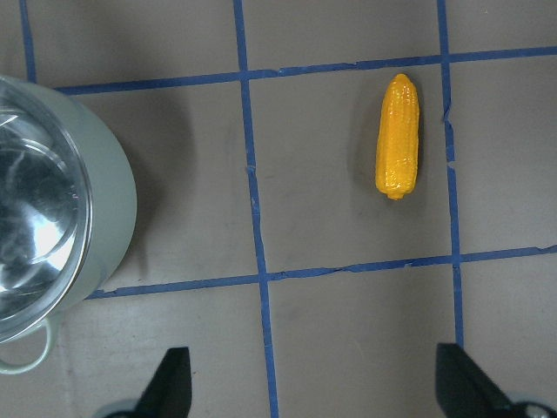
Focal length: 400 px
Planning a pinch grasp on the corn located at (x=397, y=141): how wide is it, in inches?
roughly 1.6 in
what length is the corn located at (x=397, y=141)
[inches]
roughly 5.4 in
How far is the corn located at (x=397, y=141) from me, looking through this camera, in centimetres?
roughly 43.8 cm
